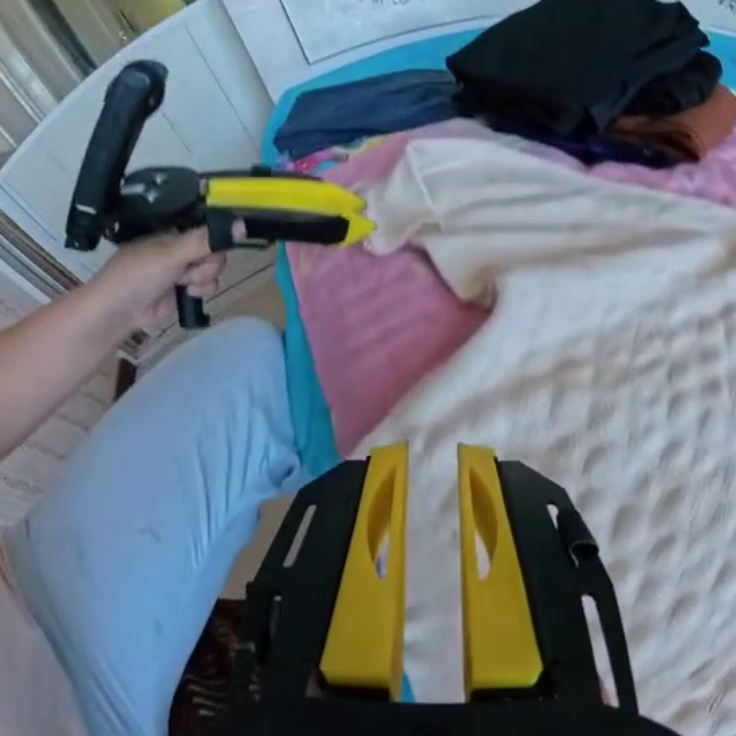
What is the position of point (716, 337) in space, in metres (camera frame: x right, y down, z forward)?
(0.276, -0.041, 0.221)

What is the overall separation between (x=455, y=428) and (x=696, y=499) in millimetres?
172

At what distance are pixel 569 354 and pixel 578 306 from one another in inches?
1.95

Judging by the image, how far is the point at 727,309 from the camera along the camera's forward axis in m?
0.230

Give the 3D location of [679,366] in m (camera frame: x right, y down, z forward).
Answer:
(0.229, -0.012, 0.219)

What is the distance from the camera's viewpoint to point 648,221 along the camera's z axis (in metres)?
0.302

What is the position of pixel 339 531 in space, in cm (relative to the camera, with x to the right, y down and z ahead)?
(-0.7, 3.8, 8.2)

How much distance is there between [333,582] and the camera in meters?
0.069

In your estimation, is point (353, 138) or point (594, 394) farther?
point (353, 138)

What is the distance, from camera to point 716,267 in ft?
0.835

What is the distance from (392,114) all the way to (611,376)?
53.1cm

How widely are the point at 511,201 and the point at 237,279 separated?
1248 mm

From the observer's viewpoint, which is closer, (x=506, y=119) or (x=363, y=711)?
(x=363, y=711)

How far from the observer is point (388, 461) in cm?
10.6

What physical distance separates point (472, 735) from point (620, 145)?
56.3 centimetres

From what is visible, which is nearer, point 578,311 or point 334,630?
point 334,630

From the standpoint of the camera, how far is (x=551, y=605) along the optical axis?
0.056 meters

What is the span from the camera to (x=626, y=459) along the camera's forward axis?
0.198 meters

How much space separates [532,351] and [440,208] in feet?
0.681

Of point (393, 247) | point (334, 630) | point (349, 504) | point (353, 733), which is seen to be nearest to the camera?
point (353, 733)

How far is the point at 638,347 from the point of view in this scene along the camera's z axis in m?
0.237

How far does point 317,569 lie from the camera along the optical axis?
0.072 meters

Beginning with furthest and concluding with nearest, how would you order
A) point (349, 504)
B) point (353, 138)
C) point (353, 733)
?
point (353, 138), point (349, 504), point (353, 733)
